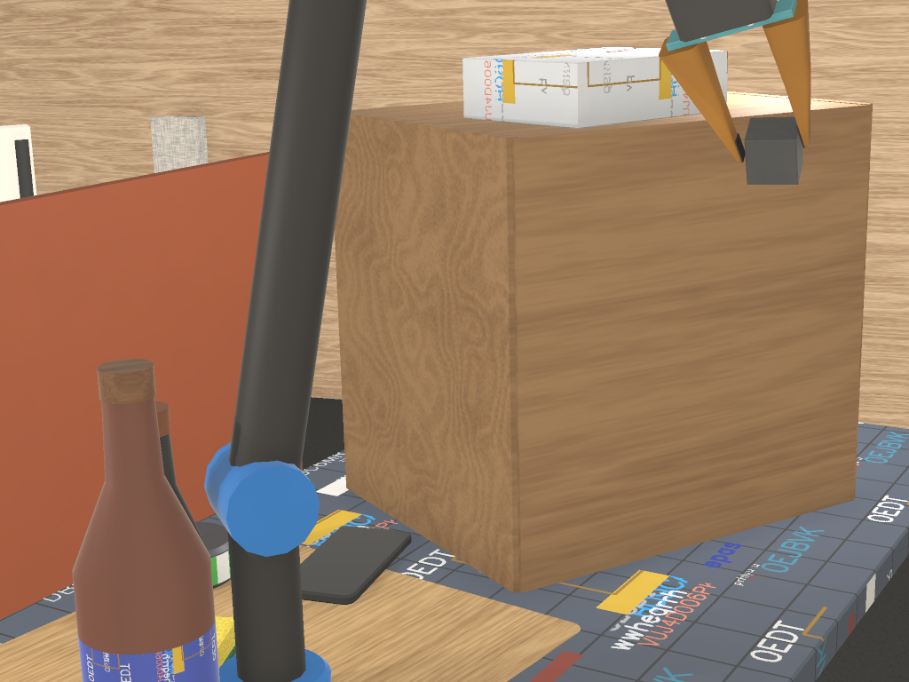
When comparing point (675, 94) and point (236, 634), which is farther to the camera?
point (675, 94)

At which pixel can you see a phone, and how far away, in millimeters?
(350, 563), 1257 millimeters

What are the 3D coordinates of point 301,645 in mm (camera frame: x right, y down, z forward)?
(-105, 209, 998)

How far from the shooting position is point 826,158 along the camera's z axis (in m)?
1.289

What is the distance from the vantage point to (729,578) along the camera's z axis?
48.28 inches

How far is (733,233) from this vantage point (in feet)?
4.102

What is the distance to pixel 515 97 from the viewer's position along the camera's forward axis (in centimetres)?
121.9

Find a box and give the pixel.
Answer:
(578, 87)

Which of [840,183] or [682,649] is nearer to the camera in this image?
[682,649]

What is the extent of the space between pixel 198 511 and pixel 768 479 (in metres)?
0.849

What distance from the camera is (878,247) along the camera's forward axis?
11.218ft

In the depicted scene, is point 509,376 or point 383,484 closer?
point 509,376

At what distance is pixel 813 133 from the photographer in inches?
50.20

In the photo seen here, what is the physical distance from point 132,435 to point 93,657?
0.125 m

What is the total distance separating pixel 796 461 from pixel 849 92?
220.6 cm

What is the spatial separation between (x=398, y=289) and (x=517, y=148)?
0.235m

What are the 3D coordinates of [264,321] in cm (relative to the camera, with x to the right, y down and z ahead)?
(-12.2, -1.2, 93.6)

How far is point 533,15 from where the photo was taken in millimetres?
3556

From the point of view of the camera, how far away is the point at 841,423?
136.7cm
